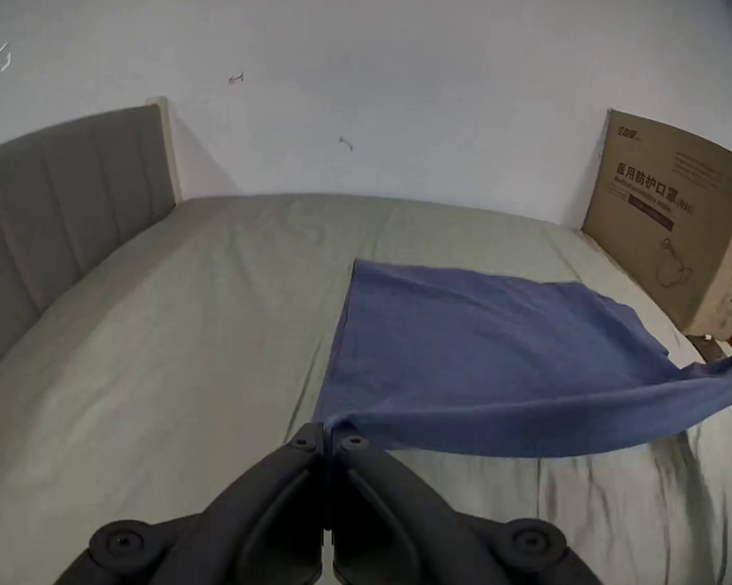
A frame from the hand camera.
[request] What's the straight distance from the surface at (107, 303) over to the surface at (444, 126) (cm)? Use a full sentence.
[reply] The distance of the surface at (107, 303) from the surface at (444, 126) is about 96.0 cm.
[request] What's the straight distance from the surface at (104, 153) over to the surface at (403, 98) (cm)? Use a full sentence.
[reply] The distance of the surface at (104, 153) from the surface at (403, 98) is about 82.0 cm.
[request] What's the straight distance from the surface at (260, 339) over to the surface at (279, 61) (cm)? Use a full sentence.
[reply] The distance of the surface at (260, 339) from the surface at (279, 61) is about 80.6 cm.
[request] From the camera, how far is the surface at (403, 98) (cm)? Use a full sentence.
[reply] The camera is separated from the surface at (403, 98) by 73.7 cm.
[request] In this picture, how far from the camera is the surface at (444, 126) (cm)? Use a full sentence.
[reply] The surface at (444, 126) is at a depth of 78.5 cm.
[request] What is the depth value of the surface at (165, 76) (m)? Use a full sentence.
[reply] From the viewpoint of this photo, the surface at (165, 76) is 0.619 m away.
